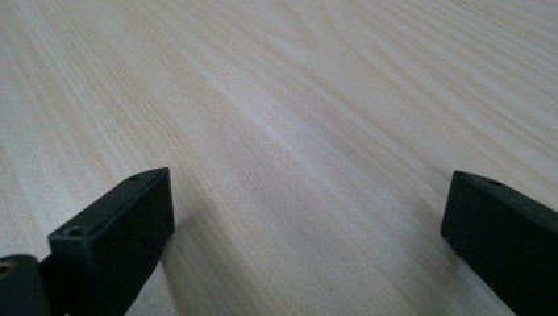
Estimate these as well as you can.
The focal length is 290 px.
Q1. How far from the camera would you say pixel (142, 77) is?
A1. Roughly 130 millimetres from the viewpoint.

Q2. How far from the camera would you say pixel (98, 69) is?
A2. Roughly 133 millimetres from the viewpoint.

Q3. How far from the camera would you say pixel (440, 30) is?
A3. Roughly 143 millimetres from the viewpoint.

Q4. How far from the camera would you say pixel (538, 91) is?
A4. Roughly 126 millimetres from the viewpoint.

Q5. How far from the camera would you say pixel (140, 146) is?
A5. Roughly 113 millimetres from the viewpoint.

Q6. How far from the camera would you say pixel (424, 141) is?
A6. Roughly 114 millimetres from the viewpoint.

